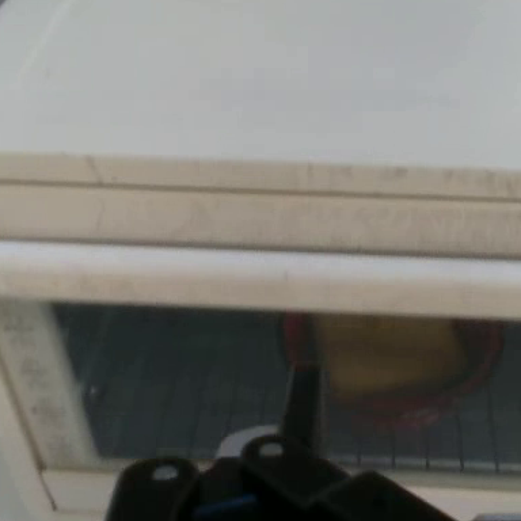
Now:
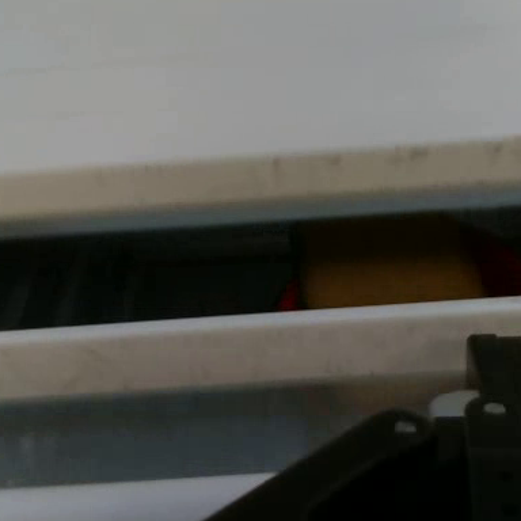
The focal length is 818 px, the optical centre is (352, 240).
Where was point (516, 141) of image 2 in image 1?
[462, 170]
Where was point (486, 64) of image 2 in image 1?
[451, 123]
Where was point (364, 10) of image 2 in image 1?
[376, 80]
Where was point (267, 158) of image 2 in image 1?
[305, 164]
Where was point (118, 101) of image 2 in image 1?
[210, 120]
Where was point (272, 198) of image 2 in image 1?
[303, 191]
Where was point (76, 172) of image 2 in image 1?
[182, 160]
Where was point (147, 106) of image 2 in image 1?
[229, 125]
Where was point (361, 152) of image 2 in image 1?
[364, 167]
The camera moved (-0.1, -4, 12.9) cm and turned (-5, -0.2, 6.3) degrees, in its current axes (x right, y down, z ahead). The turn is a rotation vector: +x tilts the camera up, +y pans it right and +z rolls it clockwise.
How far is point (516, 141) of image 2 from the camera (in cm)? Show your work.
In image 1: (462, 170)
Lens distortion: small
Without the rotation = (462, 170) rotated by (5, 0.2, -6.3) degrees = (454, 85)
Disparity in x = 454 − 516 = -62 px
Pixels from centre = 454 − 352 = 102 px
Depth = (focal length × move right − pixels from centre × move ahead) / disparity = (818 × (-0.1) − 102 × 12.9) / (-62) = (-81.8 − 1315.8) / (-62) = -1397.6 / (-62) = 22.5 cm
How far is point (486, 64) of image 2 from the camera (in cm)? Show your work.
In image 1: (451, 123)
Lens distortion: small
Without the rotation = (451, 123) rotated by (5, 0.2, -6.3) degrees = (438, 39)
Disparity in x = 438 − 486 = -48 px
Pixels from centre = 438 − 352 = 86 px
Depth = (focal length × move right − pixels from centre × move ahead) / disparity = (818 × (-0.1) − 86 × 12.9) / (-48) = (-81.8 − 1109.4) / (-48) = -1191.2 / (-48) = 24.8 cm
